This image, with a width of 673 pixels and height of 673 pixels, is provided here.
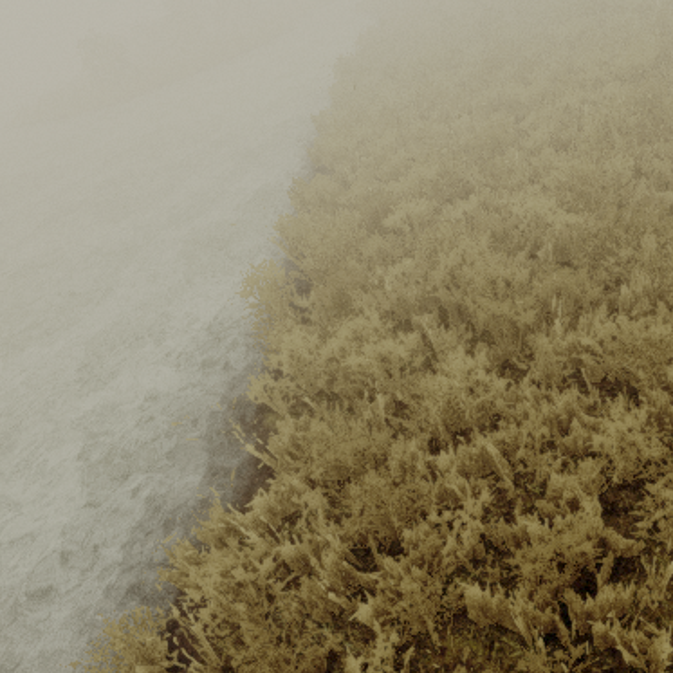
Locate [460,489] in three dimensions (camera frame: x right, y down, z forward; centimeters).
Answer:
(87, 107, 383)

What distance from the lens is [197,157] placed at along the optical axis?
16462 millimetres

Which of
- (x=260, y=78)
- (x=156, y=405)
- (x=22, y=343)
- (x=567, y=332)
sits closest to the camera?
(x=567, y=332)

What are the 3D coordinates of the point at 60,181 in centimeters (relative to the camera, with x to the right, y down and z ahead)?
(-816, -455, 1942)

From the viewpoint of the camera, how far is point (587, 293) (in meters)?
4.60

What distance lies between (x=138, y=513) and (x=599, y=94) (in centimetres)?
869

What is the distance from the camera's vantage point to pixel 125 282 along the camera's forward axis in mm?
10414

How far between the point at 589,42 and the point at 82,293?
10.5 metres

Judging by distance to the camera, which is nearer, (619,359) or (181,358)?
(619,359)

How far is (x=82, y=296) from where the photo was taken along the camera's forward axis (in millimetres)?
10515

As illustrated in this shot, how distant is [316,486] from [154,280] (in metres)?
6.50

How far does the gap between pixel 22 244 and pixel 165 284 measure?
21.8 feet

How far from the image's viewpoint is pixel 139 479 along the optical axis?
5722 mm

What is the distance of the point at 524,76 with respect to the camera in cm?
1091

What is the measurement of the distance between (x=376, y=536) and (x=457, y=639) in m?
0.93

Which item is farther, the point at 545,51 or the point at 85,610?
the point at 545,51

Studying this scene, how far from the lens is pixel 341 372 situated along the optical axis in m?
5.22

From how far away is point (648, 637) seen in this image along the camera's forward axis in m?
2.74

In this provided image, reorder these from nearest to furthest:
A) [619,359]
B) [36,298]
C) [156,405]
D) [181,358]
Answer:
1. [619,359]
2. [156,405]
3. [181,358]
4. [36,298]

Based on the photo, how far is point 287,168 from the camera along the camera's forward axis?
500 inches

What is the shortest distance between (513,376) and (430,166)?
425cm
